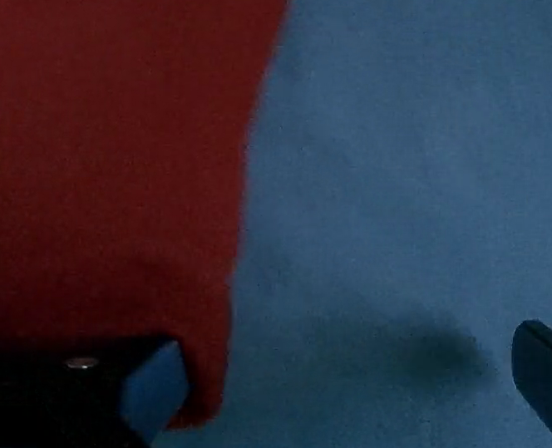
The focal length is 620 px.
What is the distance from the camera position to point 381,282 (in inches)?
6.18

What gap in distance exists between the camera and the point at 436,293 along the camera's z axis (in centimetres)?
15.2

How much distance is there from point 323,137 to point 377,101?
1.11 inches

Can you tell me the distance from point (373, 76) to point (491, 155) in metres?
0.06

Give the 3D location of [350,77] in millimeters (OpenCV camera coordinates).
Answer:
(27, -54, 222)

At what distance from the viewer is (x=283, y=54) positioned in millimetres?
236

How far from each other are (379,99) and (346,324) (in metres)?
0.09

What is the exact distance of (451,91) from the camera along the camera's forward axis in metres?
0.21

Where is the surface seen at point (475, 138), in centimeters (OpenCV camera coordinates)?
(6.5, -2.8, 19.3)

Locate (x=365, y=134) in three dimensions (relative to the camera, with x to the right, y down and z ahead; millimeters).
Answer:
(29, -29, 197)

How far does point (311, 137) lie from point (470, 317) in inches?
3.15

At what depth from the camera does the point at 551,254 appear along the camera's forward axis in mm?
157

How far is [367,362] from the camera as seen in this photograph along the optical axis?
14.6 centimetres

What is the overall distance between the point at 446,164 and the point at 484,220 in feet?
0.08

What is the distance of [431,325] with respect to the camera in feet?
0.48

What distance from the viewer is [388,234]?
16.7 cm

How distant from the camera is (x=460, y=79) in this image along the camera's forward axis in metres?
0.22
